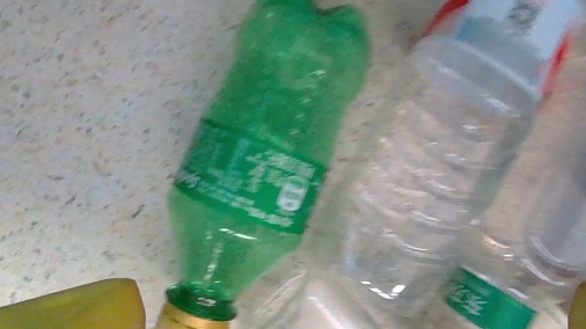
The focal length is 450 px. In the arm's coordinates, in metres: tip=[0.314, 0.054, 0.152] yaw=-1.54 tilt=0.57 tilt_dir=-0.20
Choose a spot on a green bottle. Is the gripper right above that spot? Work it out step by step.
Green bottle: at (251, 173)
Where the gripper would land: (316, 229)
Error right in the image ≈ -0.029 m
Error up in the image ≈ 0.029 m
Image right, in the arm's axes = (cos(yaw), sin(yaw)) = (cos(-1.54), sin(-1.54)) = (0.031, -1.000)
Image up, in the arm's axes = (-sin(yaw), cos(yaw)) = (1.000, 0.031)
Move = error right × image right + error up × image up = -0.029 × (0.031, -1.000) + 0.029 × (1.000, 0.031) = (0.028, 0.030) m
Target = tip + move = (0.314, 0.054) + (0.028, 0.030) = (0.342, 0.084) m
Length of the move = √(0.028² + 0.030²) = 0.041 m
Lined up (within 0.02 m)? 0.041 ≥ 0.02, so no
